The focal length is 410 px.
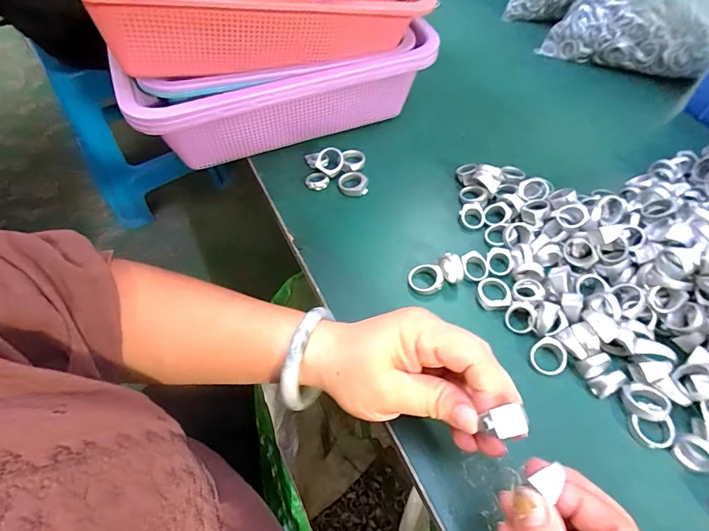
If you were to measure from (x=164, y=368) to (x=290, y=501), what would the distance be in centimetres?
17.3

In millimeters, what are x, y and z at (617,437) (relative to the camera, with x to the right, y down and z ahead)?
(180, 118, 279)

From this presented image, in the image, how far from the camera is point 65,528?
0.537 feet

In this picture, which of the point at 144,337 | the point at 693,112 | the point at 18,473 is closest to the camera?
the point at 18,473

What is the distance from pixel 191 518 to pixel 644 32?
2.213 feet

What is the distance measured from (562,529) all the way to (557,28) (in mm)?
601

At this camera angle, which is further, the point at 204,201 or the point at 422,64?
the point at 204,201

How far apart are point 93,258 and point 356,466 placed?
726 millimetres

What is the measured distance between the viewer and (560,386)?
297 mm

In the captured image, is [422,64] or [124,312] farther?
[422,64]

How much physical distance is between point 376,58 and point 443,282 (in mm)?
220

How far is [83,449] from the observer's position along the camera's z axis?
0.618 ft

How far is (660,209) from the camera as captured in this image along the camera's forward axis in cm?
35.2

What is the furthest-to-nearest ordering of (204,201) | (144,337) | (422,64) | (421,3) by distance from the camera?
(204,201), (422,64), (421,3), (144,337)

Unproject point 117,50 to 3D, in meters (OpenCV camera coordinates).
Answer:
(-0.183, -0.167, 0.314)

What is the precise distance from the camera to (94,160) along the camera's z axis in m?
1.180

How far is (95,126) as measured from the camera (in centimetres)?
109.2

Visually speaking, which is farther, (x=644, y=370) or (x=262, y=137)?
(x=262, y=137)

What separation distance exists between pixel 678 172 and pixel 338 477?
0.757 meters

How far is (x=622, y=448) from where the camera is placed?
27.6 cm

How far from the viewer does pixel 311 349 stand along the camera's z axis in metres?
0.245

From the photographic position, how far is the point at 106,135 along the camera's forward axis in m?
1.113

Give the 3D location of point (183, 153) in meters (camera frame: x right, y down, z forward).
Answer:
(-0.160, -0.105, 0.381)
